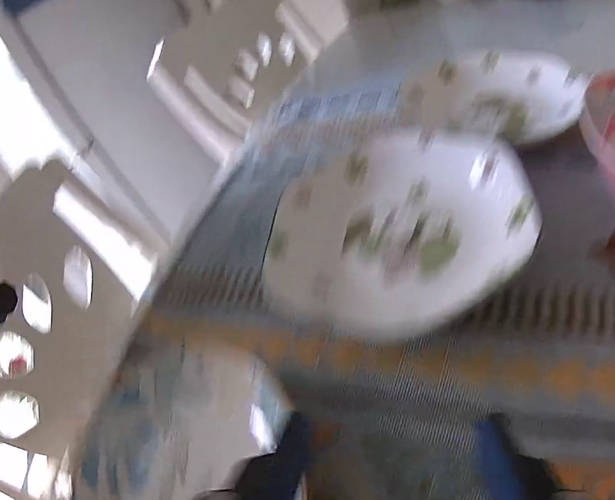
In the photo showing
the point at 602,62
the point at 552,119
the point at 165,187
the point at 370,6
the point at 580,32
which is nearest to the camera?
the point at 552,119

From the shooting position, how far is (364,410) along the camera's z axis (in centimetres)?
21.8

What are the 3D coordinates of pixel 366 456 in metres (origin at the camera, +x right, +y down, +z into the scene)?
(0.029, 0.111, 0.199)

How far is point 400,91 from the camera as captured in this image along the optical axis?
15.40 inches

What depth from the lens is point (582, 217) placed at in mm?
248

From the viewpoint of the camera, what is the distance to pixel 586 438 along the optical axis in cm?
15.4

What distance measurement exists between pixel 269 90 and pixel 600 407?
0.657m

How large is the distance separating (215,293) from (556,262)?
0.264m

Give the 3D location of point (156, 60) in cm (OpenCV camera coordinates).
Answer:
(-22.1, -27.0, 50.4)

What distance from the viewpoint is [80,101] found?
861 mm

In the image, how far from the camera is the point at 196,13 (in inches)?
41.93

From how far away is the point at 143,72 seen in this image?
3.305ft

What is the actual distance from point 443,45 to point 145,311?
0.543 m

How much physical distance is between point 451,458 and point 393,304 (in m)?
0.102

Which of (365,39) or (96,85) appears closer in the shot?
(365,39)

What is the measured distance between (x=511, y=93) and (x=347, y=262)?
273 millimetres

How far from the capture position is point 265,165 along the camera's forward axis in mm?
453

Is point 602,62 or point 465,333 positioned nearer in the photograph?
point 465,333

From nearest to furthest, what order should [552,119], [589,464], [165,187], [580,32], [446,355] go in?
[589,464]
[446,355]
[552,119]
[580,32]
[165,187]

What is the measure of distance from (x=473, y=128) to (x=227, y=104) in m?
0.386

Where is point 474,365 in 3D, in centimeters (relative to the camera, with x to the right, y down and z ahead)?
(9.4, 6.4, 20.9)

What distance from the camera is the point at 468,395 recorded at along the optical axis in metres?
0.199

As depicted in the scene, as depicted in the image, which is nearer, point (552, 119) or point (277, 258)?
point (277, 258)
